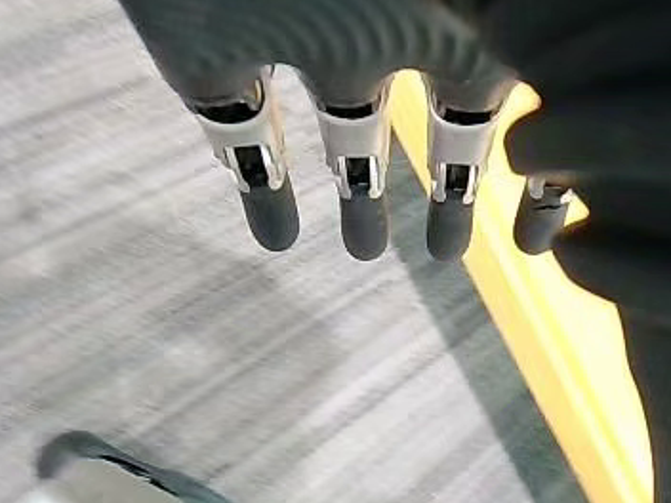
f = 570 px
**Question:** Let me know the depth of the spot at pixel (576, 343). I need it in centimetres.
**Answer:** 42.1 centimetres

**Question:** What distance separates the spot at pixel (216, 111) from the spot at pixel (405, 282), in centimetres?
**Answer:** 48.0 centimetres

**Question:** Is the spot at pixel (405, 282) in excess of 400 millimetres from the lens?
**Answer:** yes

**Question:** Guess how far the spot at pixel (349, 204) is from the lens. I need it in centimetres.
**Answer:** 18.0 centimetres

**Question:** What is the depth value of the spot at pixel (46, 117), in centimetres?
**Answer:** 54.4 centimetres

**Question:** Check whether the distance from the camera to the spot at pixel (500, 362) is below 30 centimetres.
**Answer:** no

